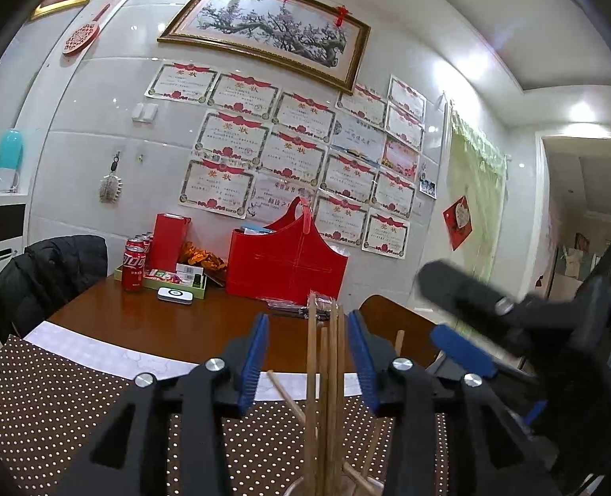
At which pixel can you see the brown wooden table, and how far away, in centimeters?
(166, 329), 42.5 centimeters

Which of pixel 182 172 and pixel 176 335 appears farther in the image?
pixel 182 172

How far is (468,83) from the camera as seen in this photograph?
1.324 m

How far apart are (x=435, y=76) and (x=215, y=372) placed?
1898mm

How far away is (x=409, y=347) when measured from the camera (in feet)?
2.393

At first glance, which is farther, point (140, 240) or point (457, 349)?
point (140, 240)

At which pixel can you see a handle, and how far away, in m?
[306, 219], 0.789 m

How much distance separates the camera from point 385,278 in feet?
4.031

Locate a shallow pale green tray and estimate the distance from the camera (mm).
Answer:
(174, 283), 626 mm

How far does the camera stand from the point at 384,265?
121.1 centimetres

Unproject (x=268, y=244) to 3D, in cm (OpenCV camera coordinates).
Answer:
(-12.0, -1.2, 78.2)

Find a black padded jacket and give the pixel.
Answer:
(47, 269)

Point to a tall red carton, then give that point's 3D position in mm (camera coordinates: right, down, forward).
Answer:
[170,242], at (-451, -24, 727)

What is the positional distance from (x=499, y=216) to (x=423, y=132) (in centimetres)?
113.5

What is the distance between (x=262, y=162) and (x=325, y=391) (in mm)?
927

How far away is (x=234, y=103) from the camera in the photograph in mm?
852

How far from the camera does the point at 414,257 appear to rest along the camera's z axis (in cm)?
128.4

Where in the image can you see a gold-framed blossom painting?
[273,32]

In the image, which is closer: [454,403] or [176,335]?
[454,403]

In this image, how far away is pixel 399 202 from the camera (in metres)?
1.191

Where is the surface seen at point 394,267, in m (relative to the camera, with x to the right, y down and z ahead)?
(0.471, 0.103, 1.238)

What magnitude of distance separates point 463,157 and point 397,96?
2.131ft

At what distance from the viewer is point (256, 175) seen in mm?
935
